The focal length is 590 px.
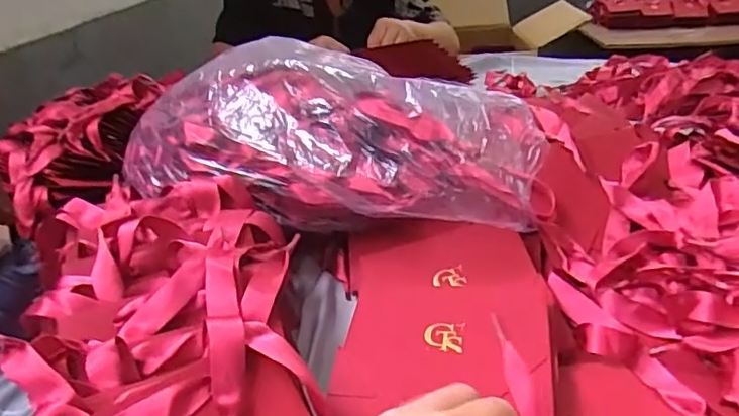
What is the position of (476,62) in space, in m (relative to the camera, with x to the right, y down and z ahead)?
(0.227, -0.311, 1.256)

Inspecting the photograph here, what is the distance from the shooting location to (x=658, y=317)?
44.1cm

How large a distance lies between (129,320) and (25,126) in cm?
52.9

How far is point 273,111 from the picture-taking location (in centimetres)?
51.8

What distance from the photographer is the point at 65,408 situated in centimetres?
31.8

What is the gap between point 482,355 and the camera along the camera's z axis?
39.1 cm

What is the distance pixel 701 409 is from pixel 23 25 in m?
1.003

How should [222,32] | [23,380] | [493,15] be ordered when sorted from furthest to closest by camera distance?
[493,15] > [222,32] > [23,380]

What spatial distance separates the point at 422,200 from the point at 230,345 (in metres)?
0.247

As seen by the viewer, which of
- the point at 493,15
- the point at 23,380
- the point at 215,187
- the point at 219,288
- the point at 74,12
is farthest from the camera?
the point at 493,15

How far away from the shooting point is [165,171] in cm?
60.2

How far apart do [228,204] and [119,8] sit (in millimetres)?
862

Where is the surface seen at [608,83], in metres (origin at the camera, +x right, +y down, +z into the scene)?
(0.385, -0.201, 0.951)

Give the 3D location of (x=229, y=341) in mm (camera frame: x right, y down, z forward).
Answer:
(-79, 76, 335)

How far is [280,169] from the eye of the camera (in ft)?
1.690

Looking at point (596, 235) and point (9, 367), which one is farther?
point (596, 235)

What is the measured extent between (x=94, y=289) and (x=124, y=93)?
49.9 cm

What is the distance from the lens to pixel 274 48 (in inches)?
21.57

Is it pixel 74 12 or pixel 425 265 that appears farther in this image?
pixel 74 12

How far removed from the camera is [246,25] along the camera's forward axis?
123.5 cm

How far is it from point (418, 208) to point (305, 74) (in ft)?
0.500

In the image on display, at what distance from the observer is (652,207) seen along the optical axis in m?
0.512
